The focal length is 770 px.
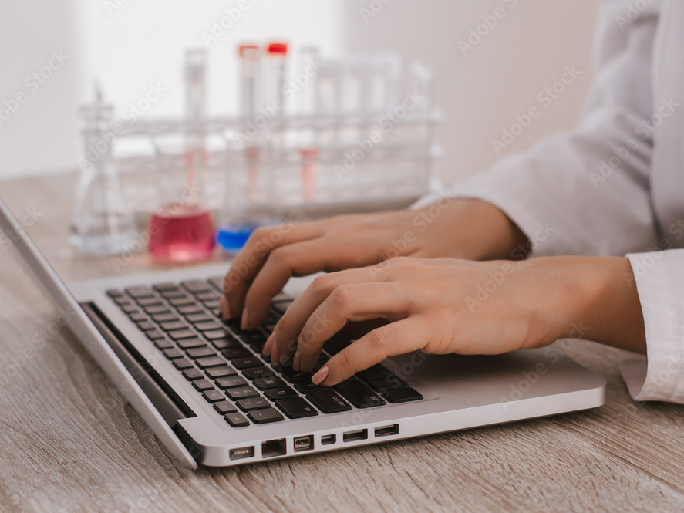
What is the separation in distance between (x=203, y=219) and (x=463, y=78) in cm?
190

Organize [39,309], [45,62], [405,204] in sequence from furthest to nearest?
[45,62] > [405,204] > [39,309]

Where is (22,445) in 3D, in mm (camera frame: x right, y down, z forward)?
(-216, 128, 512)

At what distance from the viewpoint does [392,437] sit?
1.62 ft

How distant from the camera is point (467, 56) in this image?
2651 mm

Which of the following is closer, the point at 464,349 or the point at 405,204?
the point at 464,349

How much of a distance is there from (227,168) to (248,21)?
2476 mm

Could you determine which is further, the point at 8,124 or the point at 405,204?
the point at 8,124

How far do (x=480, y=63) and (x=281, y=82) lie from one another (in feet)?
5.46

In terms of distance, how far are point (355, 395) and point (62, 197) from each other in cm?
94

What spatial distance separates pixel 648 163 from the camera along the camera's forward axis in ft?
3.11

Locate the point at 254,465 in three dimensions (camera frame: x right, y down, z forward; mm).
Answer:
(-55, 131, 478)

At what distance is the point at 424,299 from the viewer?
22.0 inches

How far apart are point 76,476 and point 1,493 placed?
43mm

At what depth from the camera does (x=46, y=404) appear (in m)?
0.58

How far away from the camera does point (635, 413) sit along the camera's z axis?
0.56 m

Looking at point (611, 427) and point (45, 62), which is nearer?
point (611, 427)

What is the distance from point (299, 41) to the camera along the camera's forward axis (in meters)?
3.37

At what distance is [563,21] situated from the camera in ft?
7.27

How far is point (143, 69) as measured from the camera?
3199 mm

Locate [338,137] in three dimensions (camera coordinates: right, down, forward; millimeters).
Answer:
(-5, -180, 1157)

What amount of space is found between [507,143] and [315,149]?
5.33 feet

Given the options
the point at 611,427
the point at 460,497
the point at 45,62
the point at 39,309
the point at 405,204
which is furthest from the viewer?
the point at 45,62
